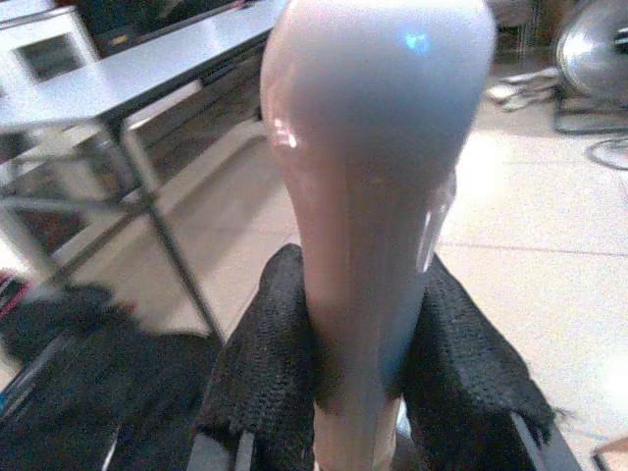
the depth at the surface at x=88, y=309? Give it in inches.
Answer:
34.5 in or so.
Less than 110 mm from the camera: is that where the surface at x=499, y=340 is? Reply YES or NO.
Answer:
YES
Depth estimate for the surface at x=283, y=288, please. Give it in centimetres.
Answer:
Approximately 7.2 cm.
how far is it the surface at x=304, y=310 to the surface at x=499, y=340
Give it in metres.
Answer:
That's roughly 0.032 m.
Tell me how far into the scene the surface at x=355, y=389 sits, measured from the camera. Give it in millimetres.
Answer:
About 72 mm.
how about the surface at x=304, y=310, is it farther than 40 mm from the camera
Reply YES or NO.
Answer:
YES
